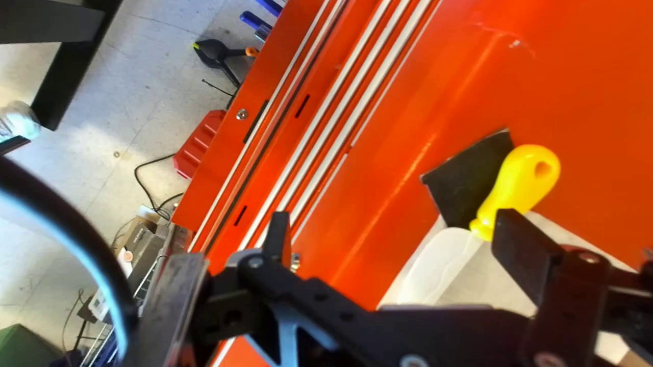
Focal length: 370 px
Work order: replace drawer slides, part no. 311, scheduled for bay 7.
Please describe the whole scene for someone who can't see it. A black gripper reaches in over a bright red-orange cabinet that looks like a tool chest, with pale trim strips along its drawers. On top are a yellow-handled item, a black flat piece and a pale flat piece. Beyond the cabinet is a light tiled floor with cables and assorted equipment on it.
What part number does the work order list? Part no. 311
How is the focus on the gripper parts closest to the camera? Somewhat soft and blurry
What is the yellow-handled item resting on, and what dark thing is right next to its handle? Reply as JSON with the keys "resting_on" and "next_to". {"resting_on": "red-orange surface with a pale flat piece on it", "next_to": "black flat square-cornered piece"}
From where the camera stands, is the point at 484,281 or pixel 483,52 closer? pixel 483,52
